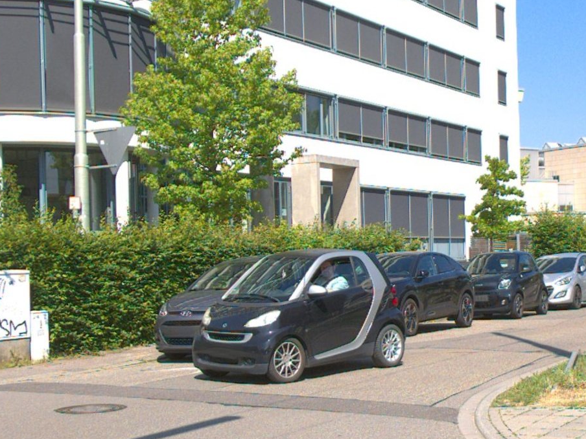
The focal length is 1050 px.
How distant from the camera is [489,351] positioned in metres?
14.1

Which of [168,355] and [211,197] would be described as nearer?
[168,355]

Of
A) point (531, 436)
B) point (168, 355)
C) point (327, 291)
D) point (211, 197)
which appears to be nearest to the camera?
point (531, 436)

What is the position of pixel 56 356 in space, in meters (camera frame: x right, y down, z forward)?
(-3.49, 1.93, 15.69)

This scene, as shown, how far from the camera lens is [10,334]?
15.9 meters

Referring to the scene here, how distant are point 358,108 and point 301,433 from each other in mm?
32070

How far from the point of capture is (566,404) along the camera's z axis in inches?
366

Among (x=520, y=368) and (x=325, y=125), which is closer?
(x=520, y=368)

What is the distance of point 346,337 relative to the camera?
13477 millimetres

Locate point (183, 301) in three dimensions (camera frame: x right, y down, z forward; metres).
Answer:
(-1.60, 1.15, 15.42)

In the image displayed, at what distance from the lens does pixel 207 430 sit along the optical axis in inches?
346

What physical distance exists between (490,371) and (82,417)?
195 inches

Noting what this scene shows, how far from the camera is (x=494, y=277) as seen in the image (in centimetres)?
2388

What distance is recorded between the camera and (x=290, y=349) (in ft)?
41.5

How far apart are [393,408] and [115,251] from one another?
29.4 feet

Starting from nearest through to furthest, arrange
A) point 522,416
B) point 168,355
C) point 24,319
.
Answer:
point 522,416, point 168,355, point 24,319

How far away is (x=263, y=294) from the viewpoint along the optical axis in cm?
1294

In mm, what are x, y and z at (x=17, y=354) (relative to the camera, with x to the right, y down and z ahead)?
(-4098, 1924, 15886)

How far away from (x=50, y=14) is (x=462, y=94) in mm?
27777

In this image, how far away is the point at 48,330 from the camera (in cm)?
1645

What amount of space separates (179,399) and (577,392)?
3966 millimetres

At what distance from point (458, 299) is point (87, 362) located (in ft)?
29.0

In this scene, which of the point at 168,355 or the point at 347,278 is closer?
the point at 347,278
